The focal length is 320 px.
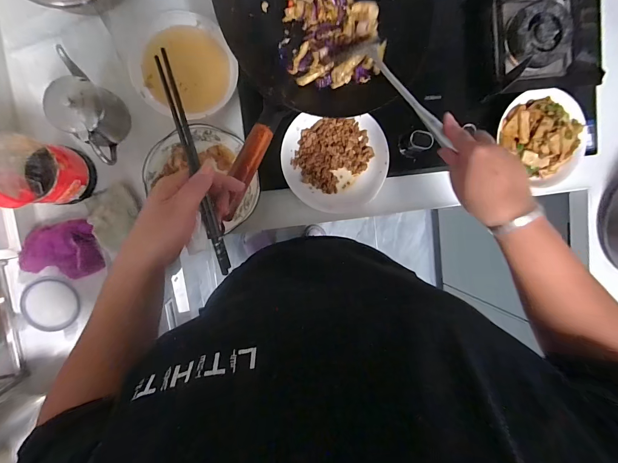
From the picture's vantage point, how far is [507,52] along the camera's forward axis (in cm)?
66.2

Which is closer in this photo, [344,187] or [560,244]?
[560,244]

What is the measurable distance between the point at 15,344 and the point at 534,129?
3.559ft

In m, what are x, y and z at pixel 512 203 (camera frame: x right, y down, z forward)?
(0.227, -0.031, 0.353)

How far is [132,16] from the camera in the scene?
55.8cm

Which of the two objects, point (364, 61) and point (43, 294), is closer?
point (364, 61)

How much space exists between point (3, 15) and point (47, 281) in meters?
0.470

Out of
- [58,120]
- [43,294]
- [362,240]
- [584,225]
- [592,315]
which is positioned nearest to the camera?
[592,315]

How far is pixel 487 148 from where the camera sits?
0.361 metres

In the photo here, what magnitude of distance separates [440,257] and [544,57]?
38.11 inches

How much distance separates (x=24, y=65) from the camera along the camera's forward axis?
546 millimetres

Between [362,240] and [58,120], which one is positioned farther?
[362,240]

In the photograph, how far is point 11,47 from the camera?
553mm

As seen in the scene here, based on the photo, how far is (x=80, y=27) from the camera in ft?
1.792

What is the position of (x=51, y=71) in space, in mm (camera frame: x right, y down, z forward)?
(-454, -284, 561)

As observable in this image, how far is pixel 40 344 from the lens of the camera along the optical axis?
630mm

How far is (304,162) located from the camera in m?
0.606

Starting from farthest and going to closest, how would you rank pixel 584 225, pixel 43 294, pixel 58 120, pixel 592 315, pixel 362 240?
1. pixel 362 240
2. pixel 584 225
3. pixel 43 294
4. pixel 58 120
5. pixel 592 315

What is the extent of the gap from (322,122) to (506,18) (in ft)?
1.427

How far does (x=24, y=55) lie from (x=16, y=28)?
0.050 metres

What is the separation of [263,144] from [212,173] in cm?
13.2

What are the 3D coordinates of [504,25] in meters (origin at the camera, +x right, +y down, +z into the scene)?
(0.397, -0.420, 0.641)

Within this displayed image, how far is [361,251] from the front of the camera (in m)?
0.539
